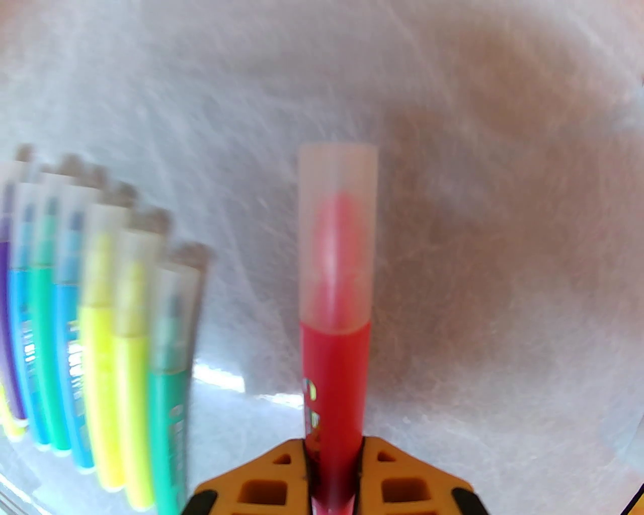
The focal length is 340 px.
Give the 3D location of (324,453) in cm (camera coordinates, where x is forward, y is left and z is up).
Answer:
(7.2, 0.0, -4.2)

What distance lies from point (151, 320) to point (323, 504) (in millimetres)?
82

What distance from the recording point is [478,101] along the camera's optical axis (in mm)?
105

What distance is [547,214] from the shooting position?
115 mm

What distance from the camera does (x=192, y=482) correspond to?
0.12 meters

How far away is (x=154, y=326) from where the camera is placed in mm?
107

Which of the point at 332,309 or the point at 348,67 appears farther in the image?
the point at 348,67

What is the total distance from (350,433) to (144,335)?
0.253ft

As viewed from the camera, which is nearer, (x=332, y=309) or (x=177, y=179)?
(x=332, y=309)

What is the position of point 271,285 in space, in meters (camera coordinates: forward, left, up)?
(0.112, 0.018, -0.003)

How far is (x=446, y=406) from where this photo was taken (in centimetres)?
12.5

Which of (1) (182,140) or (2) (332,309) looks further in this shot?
(1) (182,140)

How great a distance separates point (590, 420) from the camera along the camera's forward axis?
0.460 feet

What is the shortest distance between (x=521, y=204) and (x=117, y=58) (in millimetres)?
173

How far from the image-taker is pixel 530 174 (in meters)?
0.11

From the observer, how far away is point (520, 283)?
0.12 meters

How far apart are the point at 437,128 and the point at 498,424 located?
5.12 inches

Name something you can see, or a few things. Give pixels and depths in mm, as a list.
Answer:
- translucent cap (337, 237): 58 mm
- pink pen (335, 381): 66 mm
